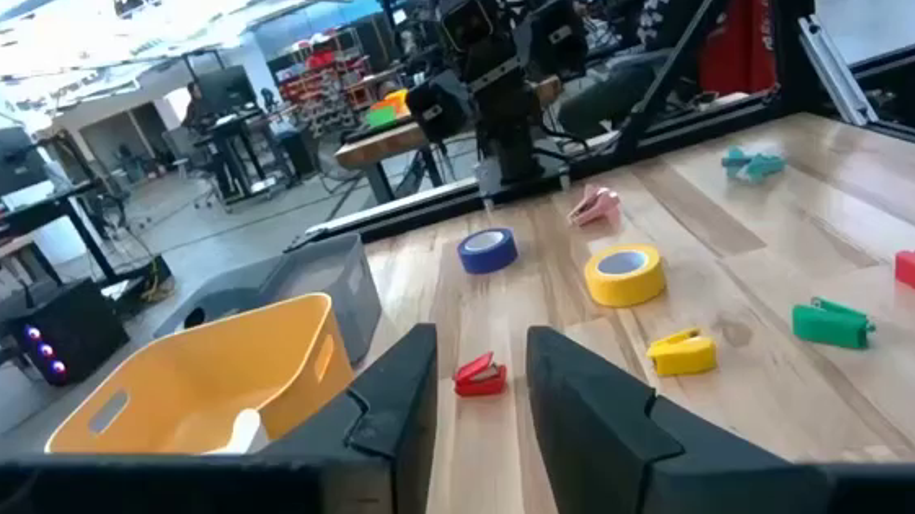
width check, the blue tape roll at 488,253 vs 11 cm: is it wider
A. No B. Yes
A. No
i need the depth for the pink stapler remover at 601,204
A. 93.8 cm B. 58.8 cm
B. 58.8 cm
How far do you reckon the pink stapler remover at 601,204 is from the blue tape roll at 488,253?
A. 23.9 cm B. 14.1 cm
B. 14.1 cm
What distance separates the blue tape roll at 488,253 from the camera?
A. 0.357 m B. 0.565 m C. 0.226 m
B. 0.565 m
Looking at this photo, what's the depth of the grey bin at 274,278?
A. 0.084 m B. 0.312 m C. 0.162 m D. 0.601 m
D. 0.601 m
